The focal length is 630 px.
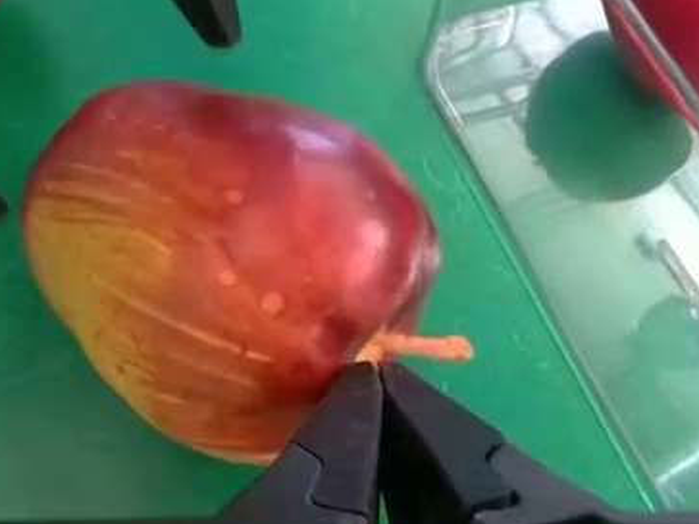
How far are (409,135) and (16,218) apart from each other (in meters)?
0.120

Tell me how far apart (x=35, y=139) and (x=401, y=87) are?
0.381 feet

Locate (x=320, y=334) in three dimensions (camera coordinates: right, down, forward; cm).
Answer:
(-0.5, 1.2, 10.0)

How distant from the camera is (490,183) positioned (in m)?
0.204

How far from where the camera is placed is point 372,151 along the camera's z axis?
0.378 feet

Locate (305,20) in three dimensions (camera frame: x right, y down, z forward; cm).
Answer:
(-1.5, -8.3, 21.8)

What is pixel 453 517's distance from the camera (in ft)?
0.209

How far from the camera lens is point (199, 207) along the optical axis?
102 mm

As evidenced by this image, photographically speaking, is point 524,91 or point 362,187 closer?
point 362,187

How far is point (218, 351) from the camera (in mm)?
99

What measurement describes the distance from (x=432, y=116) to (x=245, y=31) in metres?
0.069

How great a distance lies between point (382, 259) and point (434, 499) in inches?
1.75

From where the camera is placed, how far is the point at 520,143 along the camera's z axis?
21.3cm

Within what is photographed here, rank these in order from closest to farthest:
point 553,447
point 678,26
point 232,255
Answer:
point 232,255, point 553,447, point 678,26

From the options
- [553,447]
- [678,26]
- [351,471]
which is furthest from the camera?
[678,26]

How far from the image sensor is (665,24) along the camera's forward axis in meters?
0.196

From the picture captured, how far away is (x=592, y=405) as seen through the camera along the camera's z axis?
180 millimetres

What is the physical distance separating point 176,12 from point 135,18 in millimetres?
13

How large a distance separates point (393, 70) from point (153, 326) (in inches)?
5.72

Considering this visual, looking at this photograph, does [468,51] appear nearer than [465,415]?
No

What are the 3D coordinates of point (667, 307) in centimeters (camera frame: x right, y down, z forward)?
(9.9, 1.4, 19.8)

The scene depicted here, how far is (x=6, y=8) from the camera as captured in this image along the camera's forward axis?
19.7cm
